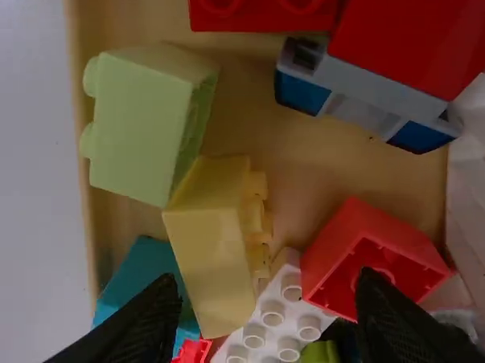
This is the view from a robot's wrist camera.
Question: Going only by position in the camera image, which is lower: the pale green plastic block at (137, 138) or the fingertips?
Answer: the fingertips

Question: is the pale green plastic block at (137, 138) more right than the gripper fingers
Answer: no

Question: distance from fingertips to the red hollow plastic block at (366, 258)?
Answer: 1.2 inches

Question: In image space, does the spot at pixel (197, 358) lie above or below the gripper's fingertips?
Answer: below

